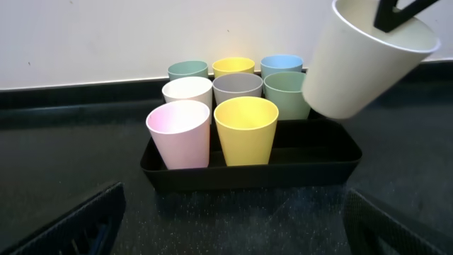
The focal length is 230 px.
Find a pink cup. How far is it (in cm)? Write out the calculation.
Pixel: (178, 120)
Edges: (178, 100), (178, 168)
Apparent size = 168 - 100 = 68 px
Actual size ~ 8.9 cm
Depth = focal length * actual size / apparent size = 230 * 8.9 / 68 = 30.1 cm
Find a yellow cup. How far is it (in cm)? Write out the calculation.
Pixel: (245, 114)
Edges: (245, 96), (248, 164)
Apparent size = sqrt((248 - 245)**2 + (164 - 96)**2) = 68 px
Actual size ~ 8.6 cm
Depth = focal length * actual size / apparent size = 230 * 8.6 / 68 = 29.1 cm
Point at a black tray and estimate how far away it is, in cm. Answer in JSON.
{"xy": [316, 153], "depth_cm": 32.9}
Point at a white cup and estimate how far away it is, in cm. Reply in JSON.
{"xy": [365, 57], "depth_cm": 16.5}
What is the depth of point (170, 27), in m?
0.44
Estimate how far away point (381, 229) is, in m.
0.07
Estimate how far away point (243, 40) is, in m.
0.45
